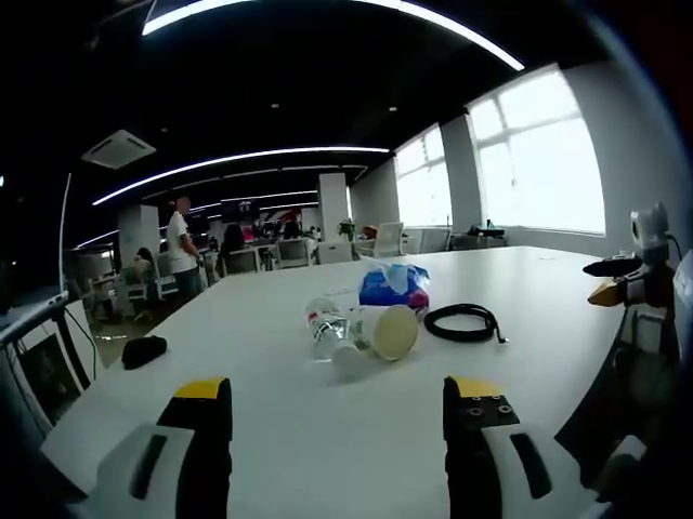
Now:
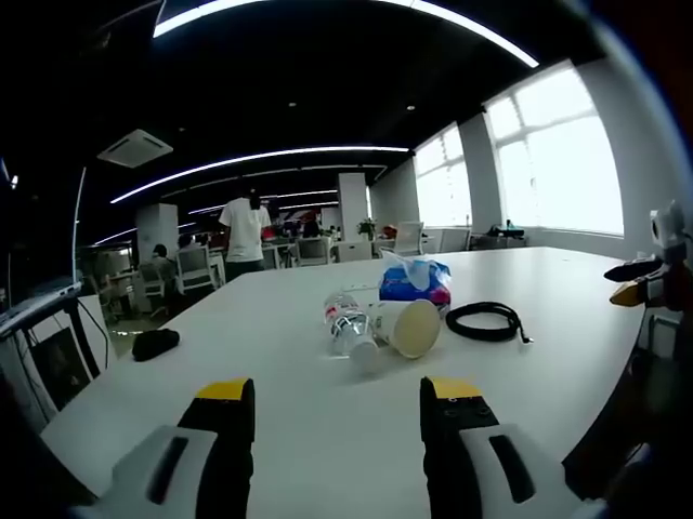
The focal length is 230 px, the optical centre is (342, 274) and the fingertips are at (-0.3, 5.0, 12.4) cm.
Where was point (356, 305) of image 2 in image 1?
[337, 310]
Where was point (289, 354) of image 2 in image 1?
[273, 358]
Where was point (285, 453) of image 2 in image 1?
[270, 456]
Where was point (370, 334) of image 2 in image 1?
[351, 338]
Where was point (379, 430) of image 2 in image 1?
[362, 431]
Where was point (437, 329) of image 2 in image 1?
[416, 332]
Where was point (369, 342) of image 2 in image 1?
[350, 346]
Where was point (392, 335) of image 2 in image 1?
[372, 339]
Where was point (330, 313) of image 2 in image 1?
[312, 318]
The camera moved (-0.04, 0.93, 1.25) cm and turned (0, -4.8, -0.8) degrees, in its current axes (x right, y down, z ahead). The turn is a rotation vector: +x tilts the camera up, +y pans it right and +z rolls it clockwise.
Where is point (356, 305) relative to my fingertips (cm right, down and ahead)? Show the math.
Same point in image 1: (337, 310)
Lens distortion: small
Corrected for the turn = (337, 310) rotated by (0, 4.8, 0.8) degrees = (356, 310)
Disparity in y = 310 - 305 = 5 px, too small to triangulate
Depth by eye ≈ 31.9 cm
Right of the camera = (x - centre x) × depth / focal length = (356 - 342) × 31.9 / 230 = 1.9 cm
Down from the camera = (y - centre y) × depth / focal length = (305 - 274) × 31.9 / 230 = 4.3 cm
From the fingertips = (right, down, depth) - fingertips = (1.9, 4.3, 31.9) - (-0.3, 5.0, 12.4) = (2.2, -0.7, 19.5) cm
Would the fingertips close on that exact spot? no
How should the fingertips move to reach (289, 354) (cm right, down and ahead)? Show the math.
Same point in image 1: (273, 358)
Lens distortion: small
Corrected for the turn = (273, 358) rotated by (0, 4.8, 0.8) degrees = (292, 355)
Disparity in x = 292 - 289 = 3 px, too small to triangulate
Depth by eye ≈ 30.5 cm
Right of the camera ≈ -7.5 cm
Down from the camera ≈ 11.3 cm
From the fingertips = (right, down, depth) - fingertips = (-7.5, 11.3, 30.5) - (-0.3, 5.0, 12.4) = (-7.2, 6.3, 18.1) cm
Would the fingertips close on that exact spot? no
